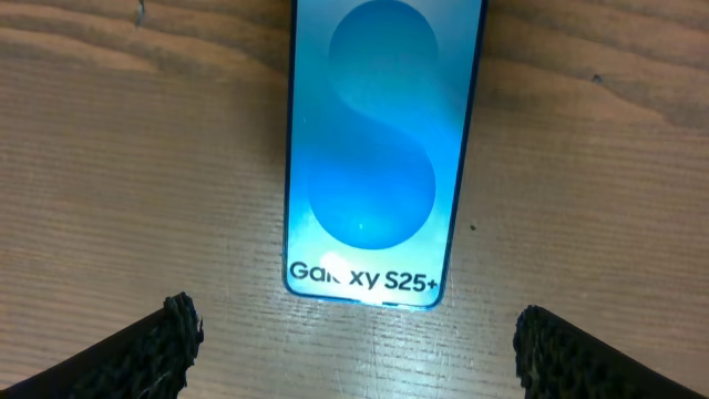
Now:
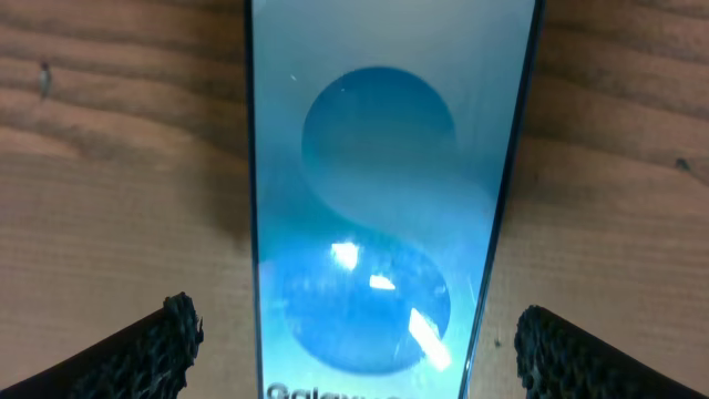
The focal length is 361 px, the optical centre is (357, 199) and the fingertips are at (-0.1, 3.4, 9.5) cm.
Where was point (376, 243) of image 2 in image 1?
[380, 137]
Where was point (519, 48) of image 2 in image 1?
out of view
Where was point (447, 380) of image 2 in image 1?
[433, 254]
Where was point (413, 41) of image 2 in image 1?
out of view
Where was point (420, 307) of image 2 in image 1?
[412, 189]
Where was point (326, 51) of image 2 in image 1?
out of view
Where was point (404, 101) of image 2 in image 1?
[402, 26]
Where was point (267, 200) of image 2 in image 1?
[302, 99]
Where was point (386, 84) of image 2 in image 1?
[388, 12]
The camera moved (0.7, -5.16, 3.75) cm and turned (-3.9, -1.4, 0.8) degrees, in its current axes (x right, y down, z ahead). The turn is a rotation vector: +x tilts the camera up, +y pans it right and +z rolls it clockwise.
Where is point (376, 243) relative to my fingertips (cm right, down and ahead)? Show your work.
Same point in image 1: (380, 137)
Lens distortion: small
Corrected for the turn = (380, 137) rotated by (3.9, 1.4, -0.8) degrees = (388, 111)
Shift in y = 111 - 243 = -132 px
Pixels from centre = 111 - 199 = -88 px
Depth = (focal length * move down - pixels from centre * move ahead) / shift = (361 * (-5.16) - (-88) * 3.75) / (-132) = (-1862.76 - (-330)) / (-132) = -1532.76 / (-132) = 11.6 cm
Right of the camera = (x - centre x) * depth / focal length = (376 - 357) * 11.6 / 361 = 0.6 cm
Down from the camera = (y - centre y) * depth / focal length = (243 - 199) * 11.6 / 361 = 1.4 cm
Offset = (right, down, depth) - fingertips = (0.6, 1.4, 11.6) - (-0.1, 3.4, 9.5) = (0.7, -2.0, 2.1) cm
Between the fingers? no
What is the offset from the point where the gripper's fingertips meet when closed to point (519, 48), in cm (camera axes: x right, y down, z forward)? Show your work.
Same point in image 1: out of view, so can't triangulate
Depth by eye ~ 9.1 cm
Right of the camera = (x - centre x) * depth / focal length = (519 - 357) * 9.1 / 361 = 4.1 cm
Down from the camera = (y - centre y) * depth / focal length = (48 - 199) * 9.1 / 361 = -3.8 cm
Offset = (right, down, depth) - fingertips = (4.1, -3.8, 9.1) - (-0.1, 3.4, 9.5) = (4.2, -7.2, -0.4) cm
Between the fingers? no
